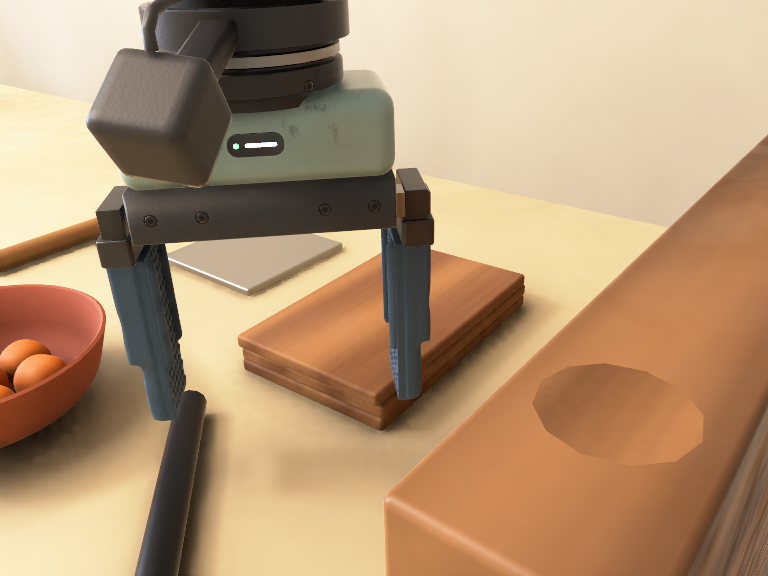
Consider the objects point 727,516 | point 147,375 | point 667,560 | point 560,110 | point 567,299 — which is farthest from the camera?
point 560,110

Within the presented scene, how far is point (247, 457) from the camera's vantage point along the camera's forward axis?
33.0cm

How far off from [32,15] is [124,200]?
1.54 m

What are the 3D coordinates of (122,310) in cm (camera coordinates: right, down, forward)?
(-10.1, 0.9, 26.4)

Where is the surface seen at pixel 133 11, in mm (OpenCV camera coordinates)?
(-464, -512, 1267)

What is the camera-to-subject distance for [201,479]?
12.49 inches

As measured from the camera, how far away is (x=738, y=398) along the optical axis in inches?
4.64

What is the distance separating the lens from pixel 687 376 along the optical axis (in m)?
0.12

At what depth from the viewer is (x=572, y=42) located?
781mm

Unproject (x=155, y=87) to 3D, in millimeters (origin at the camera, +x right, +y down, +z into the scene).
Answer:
(-52, -45, 155)

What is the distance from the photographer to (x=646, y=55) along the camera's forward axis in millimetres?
737

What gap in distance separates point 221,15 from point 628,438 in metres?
0.17

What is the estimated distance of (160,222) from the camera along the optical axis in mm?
240

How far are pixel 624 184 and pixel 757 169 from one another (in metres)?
0.61

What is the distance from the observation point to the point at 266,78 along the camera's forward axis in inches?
8.46

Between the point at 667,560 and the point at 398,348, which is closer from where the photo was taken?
the point at 667,560

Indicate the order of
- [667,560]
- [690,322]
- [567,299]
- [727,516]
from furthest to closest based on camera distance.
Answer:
[567,299] → [690,322] → [727,516] → [667,560]

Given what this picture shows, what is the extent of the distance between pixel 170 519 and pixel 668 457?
0.23m

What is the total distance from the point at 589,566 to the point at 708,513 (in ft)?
0.07

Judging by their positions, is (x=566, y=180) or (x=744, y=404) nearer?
(x=744, y=404)

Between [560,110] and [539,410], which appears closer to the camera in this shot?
[539,410]

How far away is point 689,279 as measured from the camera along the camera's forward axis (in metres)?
0.16

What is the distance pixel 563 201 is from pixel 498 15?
9.44 inches
